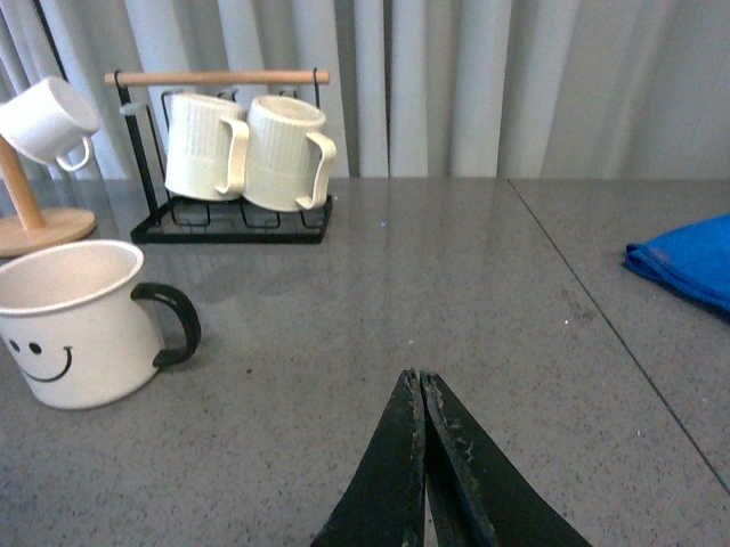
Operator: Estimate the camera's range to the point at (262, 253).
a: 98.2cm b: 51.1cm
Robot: b
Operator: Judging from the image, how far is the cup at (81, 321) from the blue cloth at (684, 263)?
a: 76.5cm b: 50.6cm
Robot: b
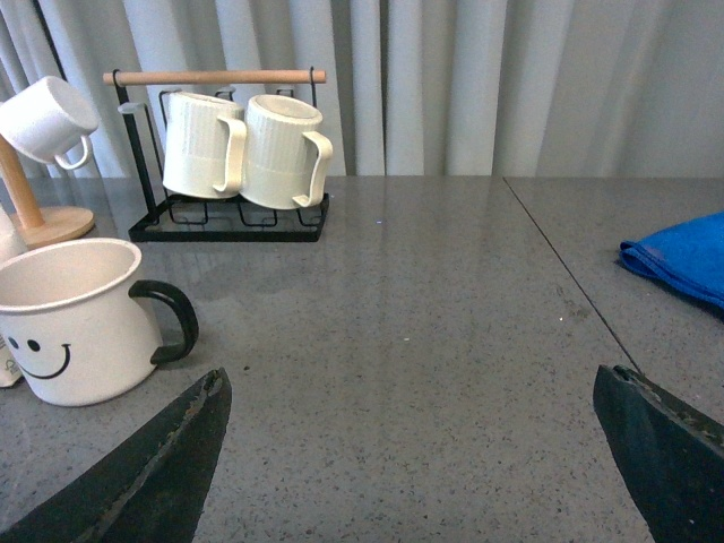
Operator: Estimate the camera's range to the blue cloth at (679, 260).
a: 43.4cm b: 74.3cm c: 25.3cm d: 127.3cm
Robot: a
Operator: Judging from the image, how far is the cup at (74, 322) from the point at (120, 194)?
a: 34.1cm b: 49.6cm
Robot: b
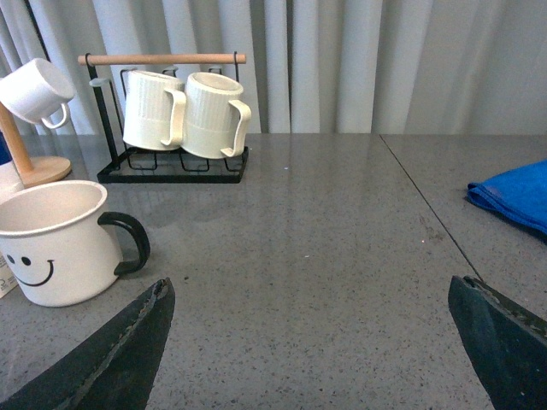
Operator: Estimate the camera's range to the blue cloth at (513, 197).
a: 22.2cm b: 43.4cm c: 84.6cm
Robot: b
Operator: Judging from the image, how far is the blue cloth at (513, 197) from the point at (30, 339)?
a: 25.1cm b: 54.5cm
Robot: b
